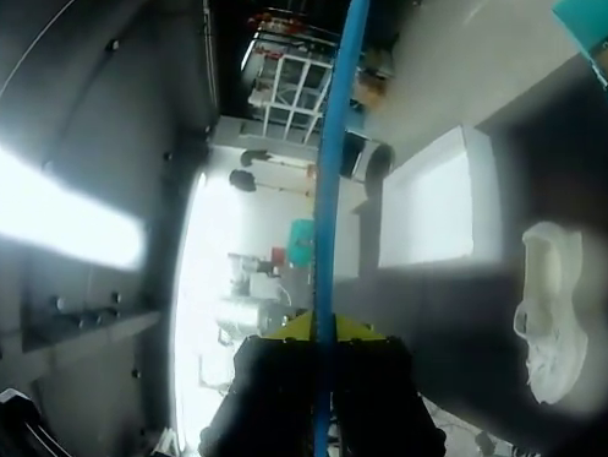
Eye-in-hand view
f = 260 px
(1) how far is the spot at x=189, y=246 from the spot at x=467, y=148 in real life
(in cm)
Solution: 481.1 cm
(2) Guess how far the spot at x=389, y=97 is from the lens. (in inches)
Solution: 108.5 in
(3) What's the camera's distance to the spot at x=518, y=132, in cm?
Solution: 36.9 cm
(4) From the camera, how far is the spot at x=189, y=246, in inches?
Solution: 177.5 in
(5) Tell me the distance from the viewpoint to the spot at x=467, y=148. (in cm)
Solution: 42.4 cm
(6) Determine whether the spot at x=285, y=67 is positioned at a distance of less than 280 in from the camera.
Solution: Yes
